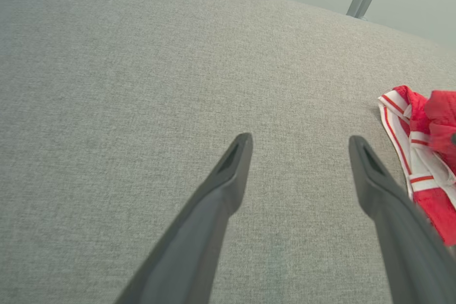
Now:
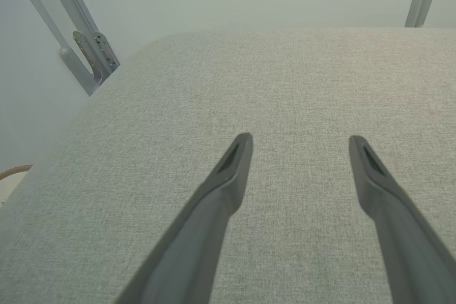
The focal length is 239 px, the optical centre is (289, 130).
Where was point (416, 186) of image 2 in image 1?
[312, 168]
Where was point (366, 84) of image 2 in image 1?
[289, 63]
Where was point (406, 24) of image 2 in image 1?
[348, 13]
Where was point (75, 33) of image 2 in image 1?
out of view
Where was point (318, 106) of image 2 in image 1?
[235, 76]
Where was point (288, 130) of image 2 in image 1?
[196, 96]
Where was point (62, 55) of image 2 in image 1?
out of view
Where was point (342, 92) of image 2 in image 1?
[264, 66]
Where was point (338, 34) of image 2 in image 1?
[275, 5]
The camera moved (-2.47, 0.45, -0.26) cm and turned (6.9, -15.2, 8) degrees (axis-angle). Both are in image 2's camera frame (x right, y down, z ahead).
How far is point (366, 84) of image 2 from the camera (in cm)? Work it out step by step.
Same point in image 1: (289, 63)
Lens distortion: small
Corrected for the turn = (289, 63) rotated by (-6.9, 15.2, -8) degrees = (345, 88)
Disparity in x = 345 − 366 = -21 px
Pixels from centre = 345 − 289 = 56 px
Depth = (focal length × move right − pixels from centre × move ahead) ÷ disparity = (239 × (-2.47) − 56 × (-0.26)) ÷ (-21) = (-590.33 − (-14.56)) ÷ (-21) = -575.77 ÷ (-21) = 27.4 cm
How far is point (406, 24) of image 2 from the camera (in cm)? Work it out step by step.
Same point in image 1: (348, 13)
Lens distortion: small
Corrected for the turn = (348, 13) rotated by (-6.9, 15.2, -8) degrees = (400, 26)
Disparity in x = 400 − 406 = -6 px, too small to triangulate
Depth by eye ≈ 68.3 cm
